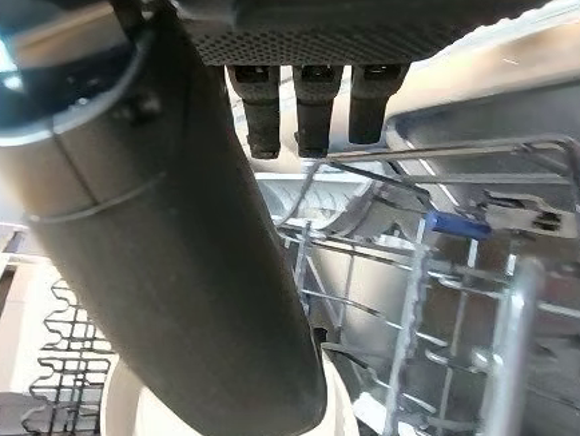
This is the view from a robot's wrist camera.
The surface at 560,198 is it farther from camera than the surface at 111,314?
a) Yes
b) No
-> a
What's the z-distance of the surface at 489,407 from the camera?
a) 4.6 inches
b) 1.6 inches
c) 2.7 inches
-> a
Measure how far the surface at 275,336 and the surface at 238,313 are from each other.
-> 0.5 inches
